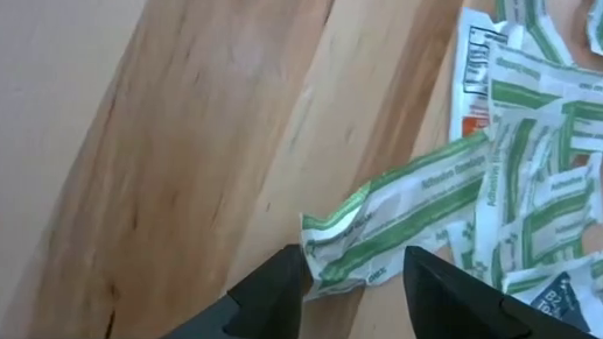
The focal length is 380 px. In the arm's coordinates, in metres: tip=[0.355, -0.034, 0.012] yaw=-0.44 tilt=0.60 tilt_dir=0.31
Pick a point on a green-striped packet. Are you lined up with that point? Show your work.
Green-striped packet: at (394, 216)
Going straight down, the gripper lands at: (349, 264)
Gap right in the image ≈ 0.016 m
Gap up in the image ≈ 0.014 m
Image right, in the arm's axes = (cos(yaw), sin(yaw)) = (cos(-0.44), sin(-0.44)) = (0.905, -0.426)
Image up, in the arm's axes = (-sin(yaw), cos(yaw)) = (0.426, 0.905)
Move = gap right · image right + gap up · image up = 0.016 · (0.905, -0.426) + 0.014 · (0.426, 0.905) = (0.020, 0.006) m
Goal = tip + move = (0.355, -0.034) + (0.020, 0.006) = (0.375, -0.028) m
Distance to move = √(0.020² + 0.006²) = 0.021 m
Lined up (within 0.02 m)? 0.021 ≥ 0.02, so no
